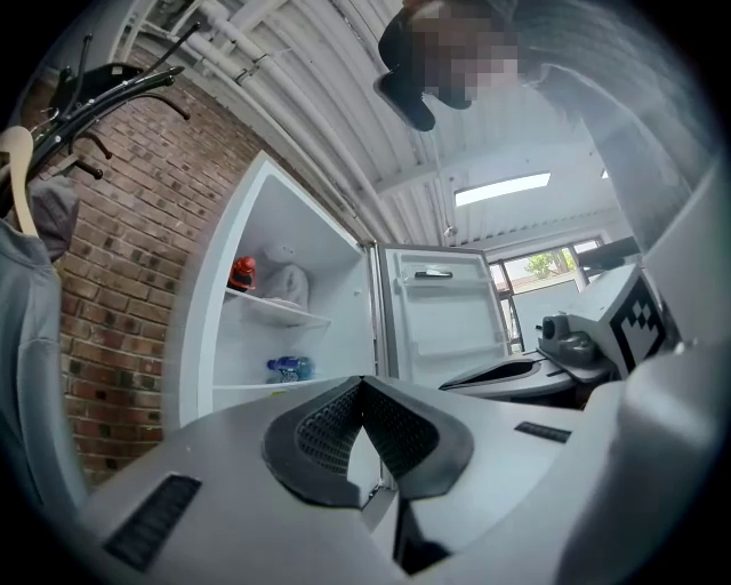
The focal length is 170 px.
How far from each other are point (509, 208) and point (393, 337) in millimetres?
3136

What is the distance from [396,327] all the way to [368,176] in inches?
73.83

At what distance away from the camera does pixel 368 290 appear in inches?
22.89

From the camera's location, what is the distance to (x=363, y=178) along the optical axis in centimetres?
139.2

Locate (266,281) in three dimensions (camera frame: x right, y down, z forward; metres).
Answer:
(-0.384, -0.049, 0.637)

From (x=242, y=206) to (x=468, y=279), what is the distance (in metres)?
0.670

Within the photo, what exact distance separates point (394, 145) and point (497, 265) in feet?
9.622

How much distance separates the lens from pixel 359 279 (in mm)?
611

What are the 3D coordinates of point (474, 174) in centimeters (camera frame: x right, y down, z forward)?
(137.6, -147.2, 163.3)

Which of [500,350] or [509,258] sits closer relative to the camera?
[500,350]

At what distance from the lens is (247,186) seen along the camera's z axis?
0.792 feet

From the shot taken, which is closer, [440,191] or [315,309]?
[315,309]

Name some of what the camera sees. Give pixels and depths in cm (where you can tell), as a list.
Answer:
- brick wall [114,285]
- white bag [284,285]: 59.2 cm
- blue bottle [284,367]: 55.3 cm

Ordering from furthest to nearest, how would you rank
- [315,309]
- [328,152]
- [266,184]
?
[328,152]
[315,309]
[266,184]

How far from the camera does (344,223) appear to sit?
74.62 inches

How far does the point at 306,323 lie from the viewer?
26.07 inches

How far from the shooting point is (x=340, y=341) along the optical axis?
0.577 meters

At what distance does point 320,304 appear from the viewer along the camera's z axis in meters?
0.662
